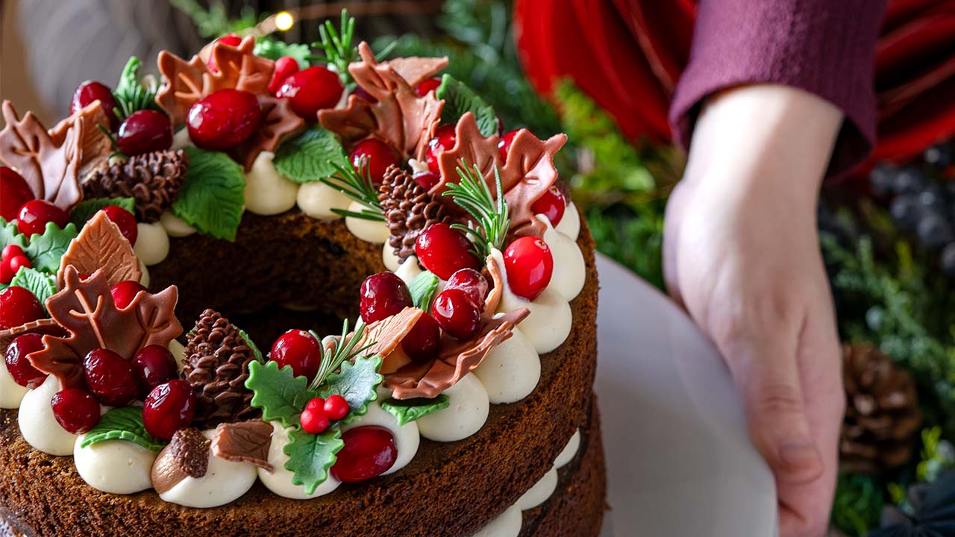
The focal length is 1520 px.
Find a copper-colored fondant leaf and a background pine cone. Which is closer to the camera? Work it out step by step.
Copper-colored fondant leaf: pixel (101, 252), depth ≈ 46.4 cm
Background pine cone: pixel (877, 411), depth ≈ 65.1 cm
Depths: 46.4 < 65.1
Closer to the camera: copper-colored fondant leaf
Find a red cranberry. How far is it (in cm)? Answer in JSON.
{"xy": [224, 119], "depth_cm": 50.8}
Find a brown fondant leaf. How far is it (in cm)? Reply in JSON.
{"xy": [102, 325], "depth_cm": 43.8}
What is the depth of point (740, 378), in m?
0.574
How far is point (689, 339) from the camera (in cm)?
58.9
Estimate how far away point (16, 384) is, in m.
0.445
